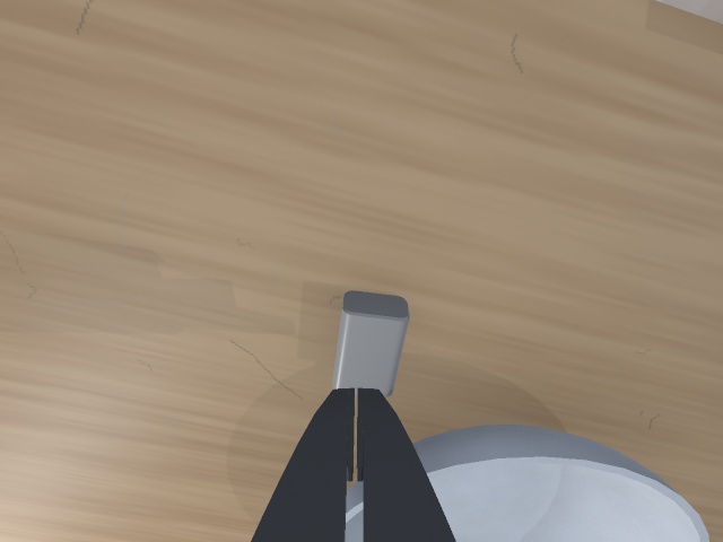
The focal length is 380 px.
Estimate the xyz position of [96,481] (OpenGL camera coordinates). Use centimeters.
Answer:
(-13.4, -10.6, -19.0)

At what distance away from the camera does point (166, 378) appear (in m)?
0.160

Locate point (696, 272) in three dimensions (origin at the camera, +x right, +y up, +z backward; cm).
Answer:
(11.9, -0.1, -13.4)

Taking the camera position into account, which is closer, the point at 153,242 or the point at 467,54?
the point at 467,54

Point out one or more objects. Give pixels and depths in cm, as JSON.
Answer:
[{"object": "plug", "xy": [369, 341], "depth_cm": 12.9}, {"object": "bowl", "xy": [542, 490], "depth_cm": 18.2}]

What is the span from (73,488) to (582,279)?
10.14 inches

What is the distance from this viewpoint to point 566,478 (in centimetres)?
17.7

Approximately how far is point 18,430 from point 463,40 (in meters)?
0.243

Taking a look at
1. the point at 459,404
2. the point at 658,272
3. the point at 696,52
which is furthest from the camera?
the point at 459,404

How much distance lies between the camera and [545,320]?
0.144 metres

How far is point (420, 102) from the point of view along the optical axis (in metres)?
0.111

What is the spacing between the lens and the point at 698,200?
12.2 centimetres

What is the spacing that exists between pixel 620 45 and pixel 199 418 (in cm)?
20.4

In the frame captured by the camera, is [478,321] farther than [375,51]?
Yes

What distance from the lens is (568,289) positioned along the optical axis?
5.42 inches

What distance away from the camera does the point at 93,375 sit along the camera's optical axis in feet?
0.523

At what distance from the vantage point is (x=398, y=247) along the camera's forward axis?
131mm

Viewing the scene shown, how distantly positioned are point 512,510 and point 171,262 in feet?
0.647
